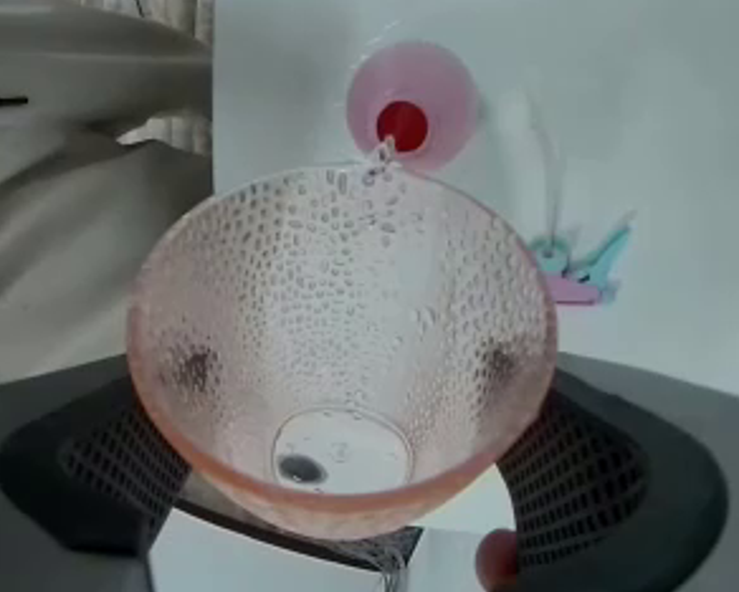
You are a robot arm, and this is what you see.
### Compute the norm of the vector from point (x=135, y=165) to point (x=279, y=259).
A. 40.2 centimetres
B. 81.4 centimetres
A

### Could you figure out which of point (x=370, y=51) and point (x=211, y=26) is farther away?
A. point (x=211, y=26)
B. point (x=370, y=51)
A

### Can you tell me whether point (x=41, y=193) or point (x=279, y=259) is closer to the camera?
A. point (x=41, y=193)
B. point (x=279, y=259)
B

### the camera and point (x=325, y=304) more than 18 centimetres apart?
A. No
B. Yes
A

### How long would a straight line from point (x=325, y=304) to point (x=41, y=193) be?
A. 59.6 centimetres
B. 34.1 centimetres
B

